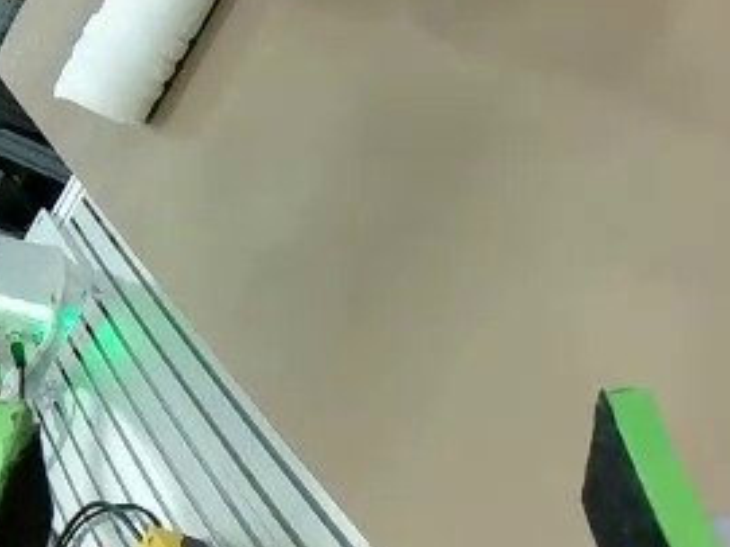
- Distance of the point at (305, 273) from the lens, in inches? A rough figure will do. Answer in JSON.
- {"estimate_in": 22}
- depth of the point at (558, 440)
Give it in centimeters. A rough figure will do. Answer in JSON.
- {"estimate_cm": 40}
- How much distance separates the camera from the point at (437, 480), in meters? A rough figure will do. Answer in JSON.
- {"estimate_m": 0.43}
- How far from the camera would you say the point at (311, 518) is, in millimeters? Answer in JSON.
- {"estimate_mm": 703}
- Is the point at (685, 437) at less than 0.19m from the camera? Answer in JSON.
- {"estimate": false}
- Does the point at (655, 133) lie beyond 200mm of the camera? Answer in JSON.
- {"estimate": true}
